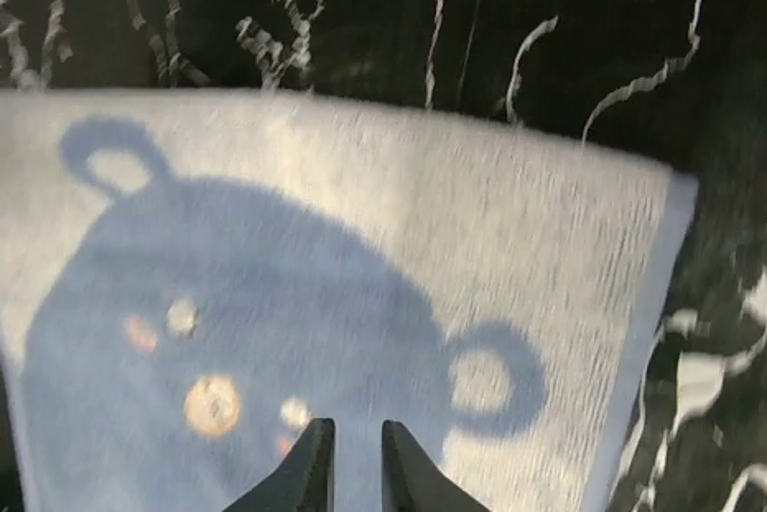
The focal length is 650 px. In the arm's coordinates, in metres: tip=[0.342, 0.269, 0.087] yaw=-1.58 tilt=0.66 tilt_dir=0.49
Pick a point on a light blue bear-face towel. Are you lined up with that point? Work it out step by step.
Light blue bear-face towel: pixel (227, 267)
Going straight down, the gripper lands at: (437, 348)
Offset right in the picture: about -0.076 m
Offset up in the picture: about 0.024 m
Picture right, in the arm's axes = (cos(yaw), sin(yaw)) = (cos(-1.58), sin(-1.58)) = (-0.009, -1.000)
Picture up, in the arm's axes = (-sin(yaw), cos(yaw)) = (1.000, -0.009)
Move = offset right * picture right + offset up * picture up = -0.076 * (-0.009, -1.000) + 0.024 * (1.000, -0.009) = (0.025, 0.076) m
New position = tip + move = (0.342, 0.269) + (0.025, 0.076) = (0.367, 0.345) m
Length of the move = sqrt(0.025^2 + 0.076^2) = 0.080 m
Lined up (within 0.02 m)? 0.080 >= 0.02, so no
